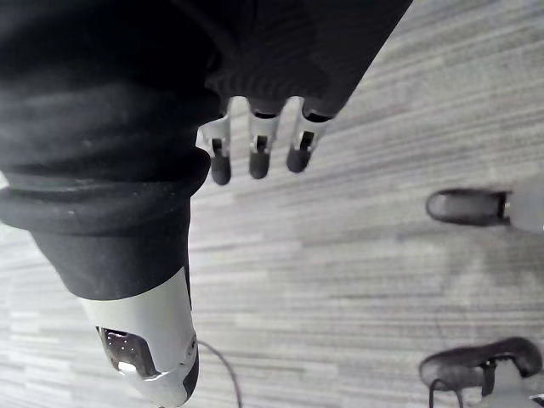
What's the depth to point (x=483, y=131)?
About 492 mm.
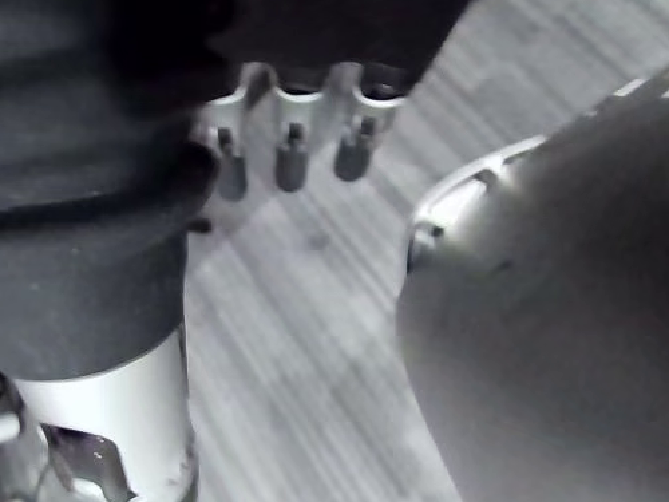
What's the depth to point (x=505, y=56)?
About 620 mm.
